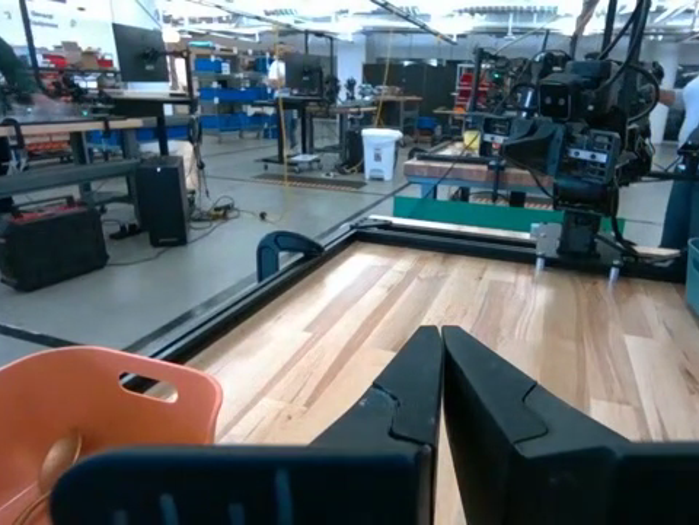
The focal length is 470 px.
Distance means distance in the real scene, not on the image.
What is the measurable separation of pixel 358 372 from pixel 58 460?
231 millimetres

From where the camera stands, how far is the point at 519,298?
1.958 ft

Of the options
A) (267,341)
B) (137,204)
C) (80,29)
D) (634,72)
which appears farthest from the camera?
(80,29)

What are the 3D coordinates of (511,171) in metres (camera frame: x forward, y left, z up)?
(1.699, -0.604, 0.338)

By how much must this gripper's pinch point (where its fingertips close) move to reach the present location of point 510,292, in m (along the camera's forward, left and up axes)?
(0.505, -0.194, -0.020)

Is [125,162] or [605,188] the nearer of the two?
[605,188]

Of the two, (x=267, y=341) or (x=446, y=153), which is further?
(x=446, y=153)

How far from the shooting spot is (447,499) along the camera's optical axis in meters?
0.297

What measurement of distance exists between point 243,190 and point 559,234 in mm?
4718

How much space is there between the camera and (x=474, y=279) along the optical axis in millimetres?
659

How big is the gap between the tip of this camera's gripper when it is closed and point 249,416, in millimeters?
311

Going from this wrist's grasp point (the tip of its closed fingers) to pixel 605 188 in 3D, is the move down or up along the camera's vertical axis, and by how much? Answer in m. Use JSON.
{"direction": "up", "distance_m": 0.125}

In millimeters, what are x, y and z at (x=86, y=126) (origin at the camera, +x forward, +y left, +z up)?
(3300, 1722, 899)

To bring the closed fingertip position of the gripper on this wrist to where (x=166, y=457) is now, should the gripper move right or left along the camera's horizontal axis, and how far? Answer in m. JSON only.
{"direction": "left", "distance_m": 0.035}

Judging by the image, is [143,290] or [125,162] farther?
[125,162]

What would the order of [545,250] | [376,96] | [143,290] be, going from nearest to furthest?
1. [545,250]
2. [143,290]
3. [376,96]

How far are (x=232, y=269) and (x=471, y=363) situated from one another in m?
3.148

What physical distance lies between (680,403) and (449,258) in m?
0.403

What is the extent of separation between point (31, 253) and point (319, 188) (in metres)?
2.948

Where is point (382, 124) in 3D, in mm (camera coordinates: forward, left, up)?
(5576, -400, 1625)

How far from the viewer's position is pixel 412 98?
5129mm

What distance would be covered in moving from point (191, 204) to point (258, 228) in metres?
0.645

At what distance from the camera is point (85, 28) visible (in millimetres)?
4264

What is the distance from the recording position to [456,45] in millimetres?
4860

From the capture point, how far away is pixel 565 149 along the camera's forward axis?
0.532 m

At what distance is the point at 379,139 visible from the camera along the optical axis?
545.2 cm

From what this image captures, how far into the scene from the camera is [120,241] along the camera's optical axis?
11.927ft
